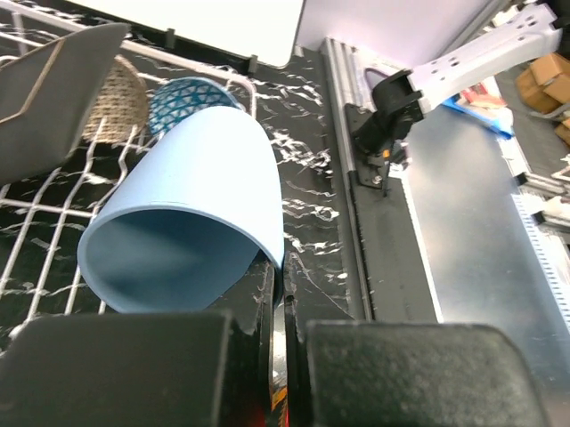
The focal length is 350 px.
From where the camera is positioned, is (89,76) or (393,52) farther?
(393,52)

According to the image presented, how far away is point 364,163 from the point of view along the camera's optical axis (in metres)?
0.641

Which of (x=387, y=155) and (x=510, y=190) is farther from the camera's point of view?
(x=510, y=190)

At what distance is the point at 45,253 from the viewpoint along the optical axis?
0.377 metres

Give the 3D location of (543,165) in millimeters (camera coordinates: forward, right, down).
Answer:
(2747, 2061, -407)

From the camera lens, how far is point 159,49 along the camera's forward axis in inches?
22.87

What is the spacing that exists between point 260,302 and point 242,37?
2.059ft

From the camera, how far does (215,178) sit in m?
0.127

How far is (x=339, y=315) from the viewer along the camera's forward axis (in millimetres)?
83

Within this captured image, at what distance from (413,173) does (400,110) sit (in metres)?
0.190

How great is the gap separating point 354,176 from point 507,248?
37.4 centimetres

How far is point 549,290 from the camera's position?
0.708 metres

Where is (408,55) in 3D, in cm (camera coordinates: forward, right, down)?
(86.9, 30.8, -40.7)

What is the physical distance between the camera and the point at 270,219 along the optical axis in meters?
0.134

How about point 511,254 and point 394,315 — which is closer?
point 394,315

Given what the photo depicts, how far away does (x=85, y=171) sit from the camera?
436 millimetres

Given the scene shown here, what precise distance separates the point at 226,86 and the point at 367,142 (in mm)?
271
